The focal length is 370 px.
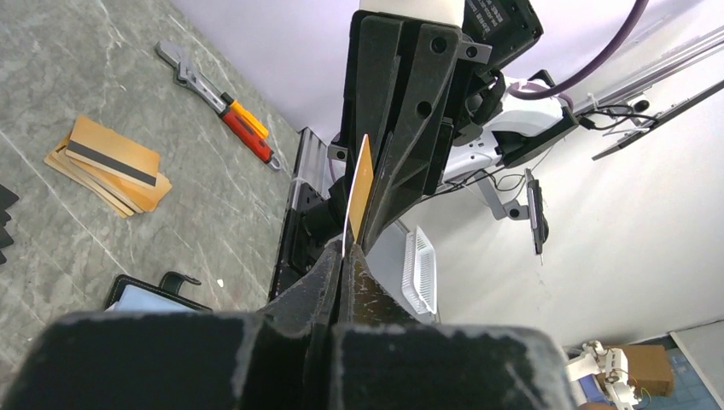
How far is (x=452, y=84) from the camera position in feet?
0.732

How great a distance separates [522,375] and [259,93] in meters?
0.765

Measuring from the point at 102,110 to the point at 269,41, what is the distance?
1.239 feet

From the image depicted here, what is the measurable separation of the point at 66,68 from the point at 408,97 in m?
0.406

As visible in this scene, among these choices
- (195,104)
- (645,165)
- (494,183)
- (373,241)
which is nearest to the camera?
(373,241)

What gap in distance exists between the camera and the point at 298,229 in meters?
0.601

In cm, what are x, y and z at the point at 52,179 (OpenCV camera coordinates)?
(-27.8, -2.5, 32.8)

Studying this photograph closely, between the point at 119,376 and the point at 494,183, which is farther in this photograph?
the point at 494,183

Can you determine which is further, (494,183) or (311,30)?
(494,183)

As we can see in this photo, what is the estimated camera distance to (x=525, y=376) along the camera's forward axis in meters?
0.030

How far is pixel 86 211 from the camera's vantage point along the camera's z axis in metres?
0.341

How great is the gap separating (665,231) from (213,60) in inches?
63.82

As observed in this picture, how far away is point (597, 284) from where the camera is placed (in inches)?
64.92

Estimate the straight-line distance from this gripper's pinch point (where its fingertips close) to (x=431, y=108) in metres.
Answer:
0.091

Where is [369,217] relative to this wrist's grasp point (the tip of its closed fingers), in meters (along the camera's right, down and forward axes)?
(0.010, -0.013, 0.028)

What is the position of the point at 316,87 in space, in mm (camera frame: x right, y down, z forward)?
(-93, -249, 766)

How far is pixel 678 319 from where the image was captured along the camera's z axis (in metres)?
1.963

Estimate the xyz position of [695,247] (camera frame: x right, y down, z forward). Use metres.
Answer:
(1.337, 0.160, 1.458)

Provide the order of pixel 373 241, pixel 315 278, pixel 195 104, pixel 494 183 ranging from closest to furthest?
pixel 315 278 < pixel 373 241 < pixel 195 104 < pixel 494 183

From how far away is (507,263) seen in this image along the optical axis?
1486 mm

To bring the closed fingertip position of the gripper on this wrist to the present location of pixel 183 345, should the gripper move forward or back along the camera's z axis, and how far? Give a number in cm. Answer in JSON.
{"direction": "back", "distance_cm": 11.7}

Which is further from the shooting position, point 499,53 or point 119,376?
point 499,53

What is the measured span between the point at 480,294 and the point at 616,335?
1081 mm

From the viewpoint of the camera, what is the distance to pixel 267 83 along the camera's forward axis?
2.486 feet

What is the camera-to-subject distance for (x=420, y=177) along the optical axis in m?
0.231

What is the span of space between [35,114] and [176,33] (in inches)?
12.14

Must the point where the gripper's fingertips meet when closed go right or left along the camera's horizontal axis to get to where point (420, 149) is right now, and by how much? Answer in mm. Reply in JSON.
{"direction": "right", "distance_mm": 42}
